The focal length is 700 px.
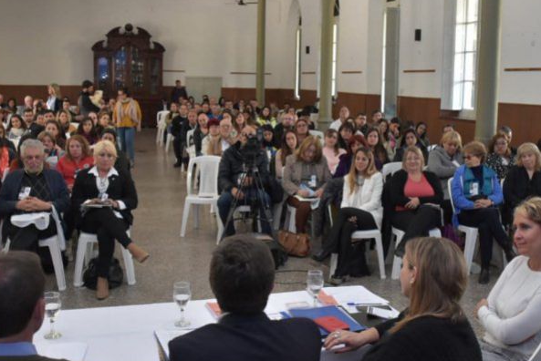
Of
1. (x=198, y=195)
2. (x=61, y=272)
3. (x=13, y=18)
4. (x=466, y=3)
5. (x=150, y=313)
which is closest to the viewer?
(x=150, y=313)

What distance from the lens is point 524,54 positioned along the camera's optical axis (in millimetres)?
9387

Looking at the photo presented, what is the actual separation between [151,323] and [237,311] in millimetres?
826

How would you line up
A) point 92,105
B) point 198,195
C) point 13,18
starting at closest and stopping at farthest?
point 198,195, point 92,105, point 13,18

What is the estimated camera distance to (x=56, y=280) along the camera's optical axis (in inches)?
216

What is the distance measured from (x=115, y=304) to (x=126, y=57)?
16594 mm

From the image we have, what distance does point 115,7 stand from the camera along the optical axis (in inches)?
827

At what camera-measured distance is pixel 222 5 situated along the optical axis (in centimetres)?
2176

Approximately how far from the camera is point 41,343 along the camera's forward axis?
2.58 meters

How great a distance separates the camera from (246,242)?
7.08 feet

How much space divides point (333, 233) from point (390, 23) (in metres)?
9.53

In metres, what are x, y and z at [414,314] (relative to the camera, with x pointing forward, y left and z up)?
(2.36, -0.49, -0.45)

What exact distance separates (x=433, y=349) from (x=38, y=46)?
66.4ft

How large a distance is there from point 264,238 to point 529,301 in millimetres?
2937

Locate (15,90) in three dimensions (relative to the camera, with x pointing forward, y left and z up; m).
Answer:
(20.48, 7.37, 2.61)

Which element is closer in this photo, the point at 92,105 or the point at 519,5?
the point at 519,5

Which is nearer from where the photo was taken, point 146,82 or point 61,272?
point 61,272

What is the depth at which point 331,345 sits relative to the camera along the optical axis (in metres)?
2.49

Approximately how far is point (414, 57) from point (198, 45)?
10.7 metres

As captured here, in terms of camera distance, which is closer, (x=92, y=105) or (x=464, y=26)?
(x=464, y=26)

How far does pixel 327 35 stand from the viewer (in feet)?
40.3

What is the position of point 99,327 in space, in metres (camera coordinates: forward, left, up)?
(2.74, 0.65, -0.56)

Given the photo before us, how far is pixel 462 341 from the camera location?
2278 mm
